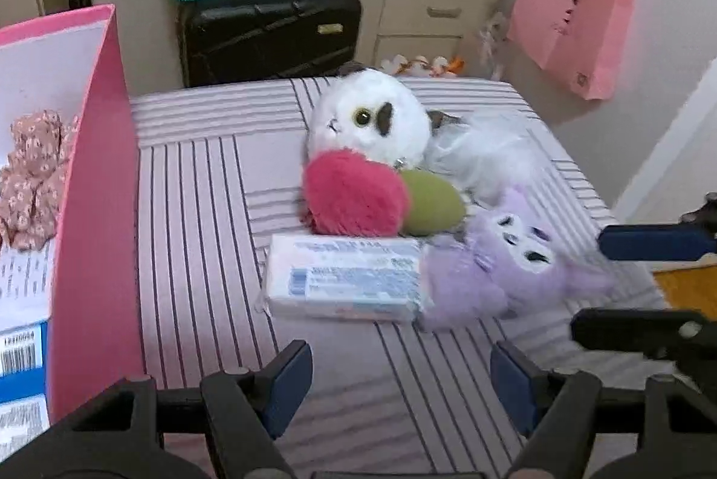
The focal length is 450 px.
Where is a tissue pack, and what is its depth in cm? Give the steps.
Location: (347, 278)
Edge pixels: (263, 273), (426, 282)
Apparent size = √((426 − 263)² + (282 − 273)²) = 163 px
Physical size ≈ 8.4 cm
Distance from the camera = focal length × physical size / apparent size = 450 × 8.4 / 163 = 23.2 cm
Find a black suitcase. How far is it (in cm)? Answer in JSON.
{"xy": [271, 28], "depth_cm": 73.9}
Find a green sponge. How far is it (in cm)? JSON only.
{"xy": [433, 204], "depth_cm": 26.3}
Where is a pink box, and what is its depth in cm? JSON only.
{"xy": [90, 210], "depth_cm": 14.8}
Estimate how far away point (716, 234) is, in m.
0.173
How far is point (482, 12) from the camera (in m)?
1.148
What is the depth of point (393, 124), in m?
0.261
